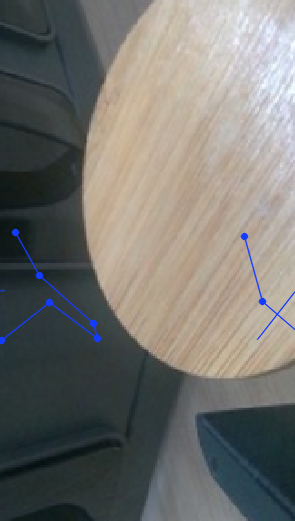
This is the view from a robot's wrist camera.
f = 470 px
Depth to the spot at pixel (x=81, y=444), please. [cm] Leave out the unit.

14.6

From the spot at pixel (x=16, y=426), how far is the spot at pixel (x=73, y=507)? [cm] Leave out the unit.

3.8

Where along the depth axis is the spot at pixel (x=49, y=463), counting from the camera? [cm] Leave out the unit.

14.0

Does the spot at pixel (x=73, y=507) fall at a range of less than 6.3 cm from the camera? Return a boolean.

false

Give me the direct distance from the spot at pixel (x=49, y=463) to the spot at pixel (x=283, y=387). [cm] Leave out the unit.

7.1

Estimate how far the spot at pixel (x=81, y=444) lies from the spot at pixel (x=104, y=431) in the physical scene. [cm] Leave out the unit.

0.9

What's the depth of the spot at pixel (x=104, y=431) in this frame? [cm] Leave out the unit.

15.2

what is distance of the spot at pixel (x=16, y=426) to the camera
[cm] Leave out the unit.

13.4

